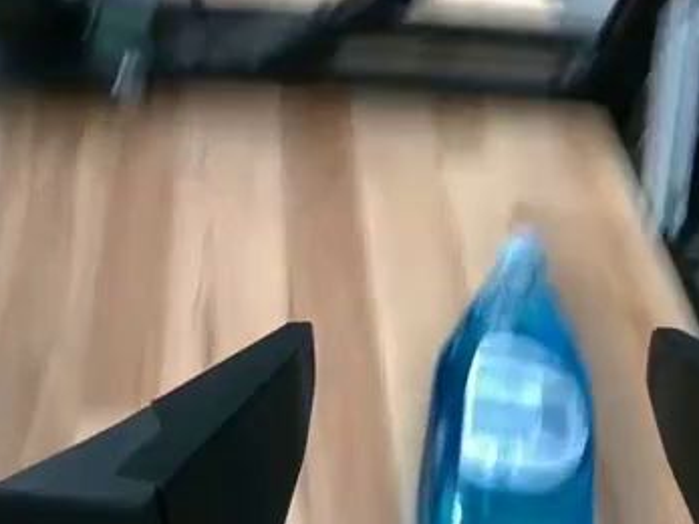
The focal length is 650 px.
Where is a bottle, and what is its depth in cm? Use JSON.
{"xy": [504, 484], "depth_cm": 24.9}
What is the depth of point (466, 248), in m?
0.358
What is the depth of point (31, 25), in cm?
33.6
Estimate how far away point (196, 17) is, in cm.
37.0
